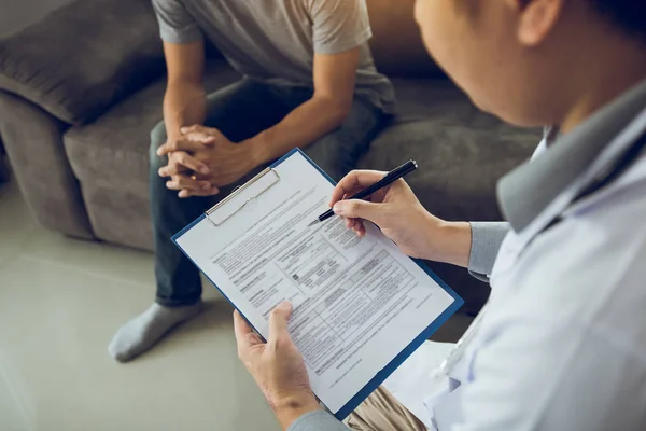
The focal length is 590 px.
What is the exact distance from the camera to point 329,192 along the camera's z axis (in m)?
0.93

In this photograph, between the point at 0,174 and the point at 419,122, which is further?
the point at 0,174

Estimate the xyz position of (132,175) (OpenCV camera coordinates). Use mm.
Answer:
(-511, -109, 1578)

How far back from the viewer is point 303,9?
1.38 m

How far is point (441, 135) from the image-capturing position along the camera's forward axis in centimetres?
148

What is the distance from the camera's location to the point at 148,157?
1534 mm

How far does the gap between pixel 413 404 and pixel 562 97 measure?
1.87 ft

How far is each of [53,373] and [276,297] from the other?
3.18 ft

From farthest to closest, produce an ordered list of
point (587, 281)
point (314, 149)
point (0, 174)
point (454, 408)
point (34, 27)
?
point (0, 174) > point (34, 27) > point (314, 149) > point (454, 408) > point (587, 281)

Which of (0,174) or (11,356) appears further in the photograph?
(0,174)

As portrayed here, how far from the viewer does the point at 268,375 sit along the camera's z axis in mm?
746

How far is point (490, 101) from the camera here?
494 mm

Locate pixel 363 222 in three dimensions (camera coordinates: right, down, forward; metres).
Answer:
(0.06, 0.01, 0.90)

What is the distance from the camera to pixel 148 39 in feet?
5.87

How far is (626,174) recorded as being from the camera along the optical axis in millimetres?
417

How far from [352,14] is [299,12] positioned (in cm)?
13

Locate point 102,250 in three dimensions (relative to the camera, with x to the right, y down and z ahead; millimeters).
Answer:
(-697, 111, 1857)

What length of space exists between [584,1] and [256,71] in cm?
130

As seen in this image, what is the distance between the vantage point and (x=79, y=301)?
1.70 meters

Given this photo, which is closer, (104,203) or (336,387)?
(336,387)

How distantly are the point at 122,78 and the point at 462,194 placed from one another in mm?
1039

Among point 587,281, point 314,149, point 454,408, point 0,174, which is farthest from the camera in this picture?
point 0,174

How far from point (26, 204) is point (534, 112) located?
196 centimetres
